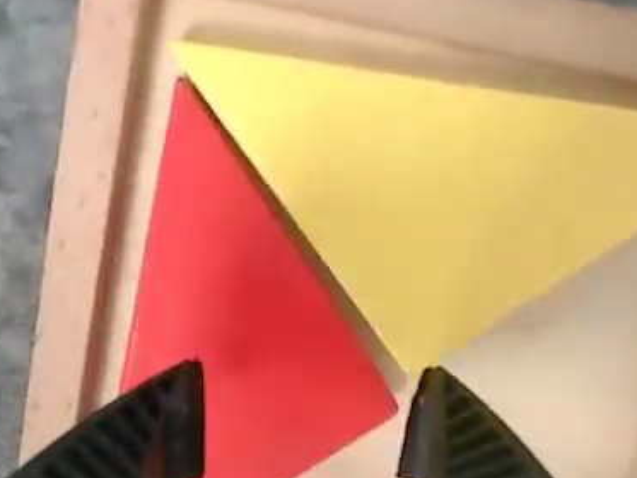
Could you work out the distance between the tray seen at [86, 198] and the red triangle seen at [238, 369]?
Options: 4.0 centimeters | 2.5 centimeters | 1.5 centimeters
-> 4.0 centimeters
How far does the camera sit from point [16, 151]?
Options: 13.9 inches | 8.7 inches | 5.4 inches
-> 5.4 inches
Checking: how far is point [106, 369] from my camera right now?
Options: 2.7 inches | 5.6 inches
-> 5.6 inches
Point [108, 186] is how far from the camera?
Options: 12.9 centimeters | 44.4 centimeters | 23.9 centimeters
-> 12.9 centimeters
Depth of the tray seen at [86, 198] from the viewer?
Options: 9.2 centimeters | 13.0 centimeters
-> 13.0 centimeters
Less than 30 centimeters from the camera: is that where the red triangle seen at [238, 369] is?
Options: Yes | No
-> Yes
